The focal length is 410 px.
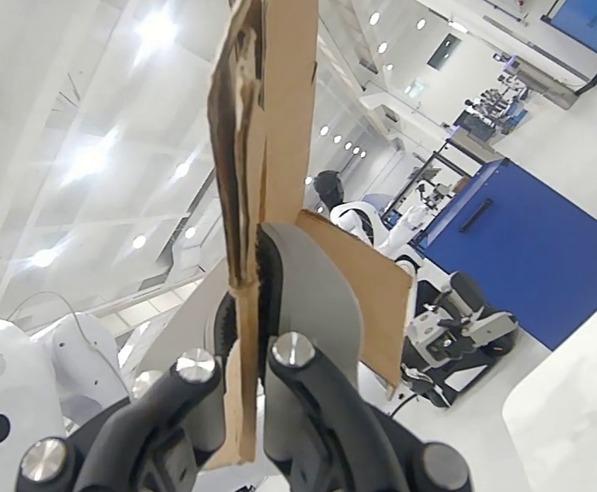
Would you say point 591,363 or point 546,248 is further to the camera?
point 546,248

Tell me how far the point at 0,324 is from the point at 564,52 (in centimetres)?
658.9

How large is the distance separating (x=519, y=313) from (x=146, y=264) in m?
5.748

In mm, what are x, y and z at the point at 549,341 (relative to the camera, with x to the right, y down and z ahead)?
(840, 326, 1479)

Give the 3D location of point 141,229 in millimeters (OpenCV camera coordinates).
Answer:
(-2231, -209, 5842)

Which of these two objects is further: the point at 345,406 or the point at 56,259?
the point at 56,259

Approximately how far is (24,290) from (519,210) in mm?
5278

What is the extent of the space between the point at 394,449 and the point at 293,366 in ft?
0.076

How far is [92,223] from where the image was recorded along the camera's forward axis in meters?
5.041

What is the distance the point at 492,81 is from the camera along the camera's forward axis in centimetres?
661.8

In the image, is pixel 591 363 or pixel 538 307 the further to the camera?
pixel 538 307

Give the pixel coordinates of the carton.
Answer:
[266,101]

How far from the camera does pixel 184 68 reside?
4889mm

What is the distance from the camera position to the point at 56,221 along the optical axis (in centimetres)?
458.8

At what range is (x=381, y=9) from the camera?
6587 mm

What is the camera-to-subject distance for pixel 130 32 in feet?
13.267

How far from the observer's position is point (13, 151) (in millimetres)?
3552

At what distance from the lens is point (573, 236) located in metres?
1.425
